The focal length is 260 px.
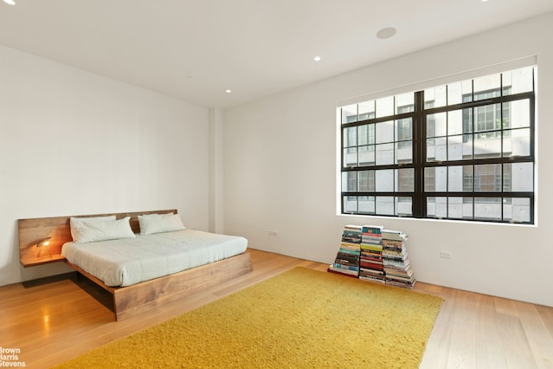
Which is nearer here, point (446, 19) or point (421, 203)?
point (446, 19)

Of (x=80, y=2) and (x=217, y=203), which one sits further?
(x=217, y=203)

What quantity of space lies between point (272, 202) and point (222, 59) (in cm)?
252

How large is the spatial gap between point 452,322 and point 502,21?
10.1ft

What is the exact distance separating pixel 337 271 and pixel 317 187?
1.34 m

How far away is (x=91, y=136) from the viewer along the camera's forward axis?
3.97 meters

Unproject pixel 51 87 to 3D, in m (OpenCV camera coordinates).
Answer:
(-3.07, -1.32, 3.58)

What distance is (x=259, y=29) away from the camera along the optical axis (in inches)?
113

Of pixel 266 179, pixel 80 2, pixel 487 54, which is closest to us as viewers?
pixel 80 2

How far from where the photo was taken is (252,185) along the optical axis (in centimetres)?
523

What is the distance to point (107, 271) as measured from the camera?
2.53 m

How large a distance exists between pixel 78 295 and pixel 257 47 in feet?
11.6

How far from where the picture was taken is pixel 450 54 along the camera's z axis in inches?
124

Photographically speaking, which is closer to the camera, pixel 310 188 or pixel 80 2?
pixel 80 2

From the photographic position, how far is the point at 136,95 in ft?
14.7

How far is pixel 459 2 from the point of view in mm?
2476

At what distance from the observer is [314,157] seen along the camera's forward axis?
14.2 ft

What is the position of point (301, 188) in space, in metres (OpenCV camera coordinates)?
(0.43, 0.07, 4.49)

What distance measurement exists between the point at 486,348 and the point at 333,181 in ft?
8.47

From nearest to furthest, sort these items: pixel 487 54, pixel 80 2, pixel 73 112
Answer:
1. pixel 80 2
2. pixel 487 54
3. pixel 73 112

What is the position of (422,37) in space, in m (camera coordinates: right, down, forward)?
(1.69, -1.70, 3.06)

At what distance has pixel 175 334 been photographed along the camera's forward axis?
83.1 inches

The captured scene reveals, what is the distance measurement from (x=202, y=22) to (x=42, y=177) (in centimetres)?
293
